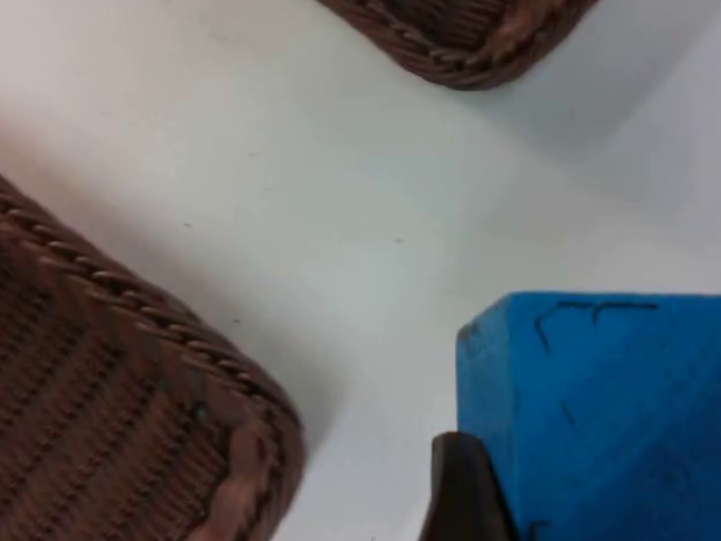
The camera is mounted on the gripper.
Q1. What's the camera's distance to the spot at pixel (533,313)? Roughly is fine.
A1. about 10 centimetres

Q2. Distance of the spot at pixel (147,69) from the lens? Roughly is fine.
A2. about 37 centimetres

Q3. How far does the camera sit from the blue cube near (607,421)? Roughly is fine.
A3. about 9 centimetres

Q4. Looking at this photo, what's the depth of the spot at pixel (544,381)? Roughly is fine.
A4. about 10 centimetres

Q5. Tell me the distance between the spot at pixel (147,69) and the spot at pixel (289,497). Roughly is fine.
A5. about 23 centimetres

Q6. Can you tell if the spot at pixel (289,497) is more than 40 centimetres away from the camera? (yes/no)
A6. no

